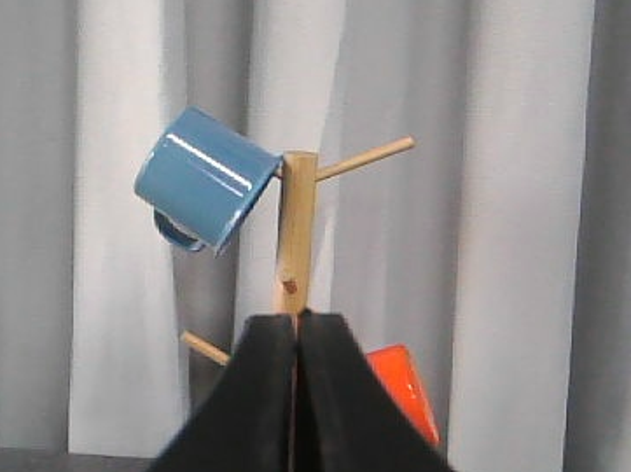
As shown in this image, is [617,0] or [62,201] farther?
[62,201]

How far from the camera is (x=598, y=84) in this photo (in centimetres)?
66.7

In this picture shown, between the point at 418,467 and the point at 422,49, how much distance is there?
0.612m

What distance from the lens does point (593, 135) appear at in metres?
0.678

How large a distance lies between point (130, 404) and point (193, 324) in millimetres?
83

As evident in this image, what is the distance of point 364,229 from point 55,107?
27.0 cm

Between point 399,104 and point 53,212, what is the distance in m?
0.299

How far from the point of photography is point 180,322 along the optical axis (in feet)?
2.347

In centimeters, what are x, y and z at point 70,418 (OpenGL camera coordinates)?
(-20.8, -15.4, -74.3)

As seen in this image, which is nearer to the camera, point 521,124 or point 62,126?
point 521,124

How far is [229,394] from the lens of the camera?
0.091 m

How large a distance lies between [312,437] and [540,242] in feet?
1.991

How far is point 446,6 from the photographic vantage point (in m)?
0.656

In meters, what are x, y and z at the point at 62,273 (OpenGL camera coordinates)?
(-0.214, -0.031, -0.726)

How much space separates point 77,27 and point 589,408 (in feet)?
1.696

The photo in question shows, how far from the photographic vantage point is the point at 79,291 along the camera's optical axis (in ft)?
2.337

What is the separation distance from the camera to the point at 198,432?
0.274ft

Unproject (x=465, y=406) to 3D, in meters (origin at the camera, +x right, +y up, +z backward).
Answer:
(0.122, -0.138, -0.719)

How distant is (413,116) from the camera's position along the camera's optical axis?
67.5 centimetres

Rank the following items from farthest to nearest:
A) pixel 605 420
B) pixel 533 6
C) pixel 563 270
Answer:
pixel 605 420, pixel 563 270, pixel 533 6

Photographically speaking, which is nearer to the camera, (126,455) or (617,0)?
(617,0)

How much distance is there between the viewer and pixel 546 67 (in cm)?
63.5

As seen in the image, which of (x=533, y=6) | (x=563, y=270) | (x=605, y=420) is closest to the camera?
(x=533, y=6)
